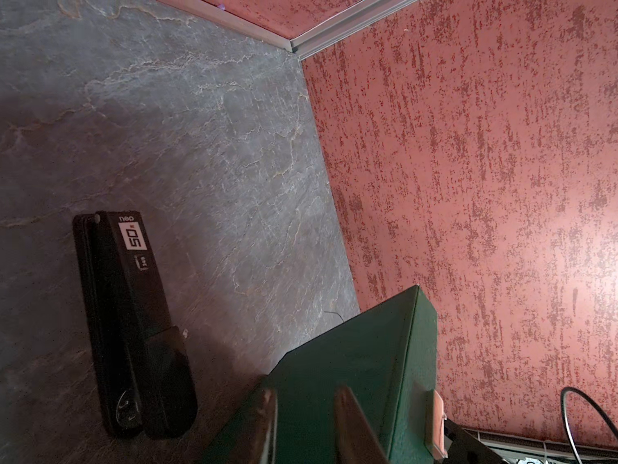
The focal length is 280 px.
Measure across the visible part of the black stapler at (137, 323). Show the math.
True size ≈ 5.7 cm
Edges: (89, 332), (170, 318)
Size in the image = sqrt((170 - 89)^2 + (332 - 318)^2) = 82 px
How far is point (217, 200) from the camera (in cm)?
31.3
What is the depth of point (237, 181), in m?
0.35
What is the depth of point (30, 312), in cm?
16.5
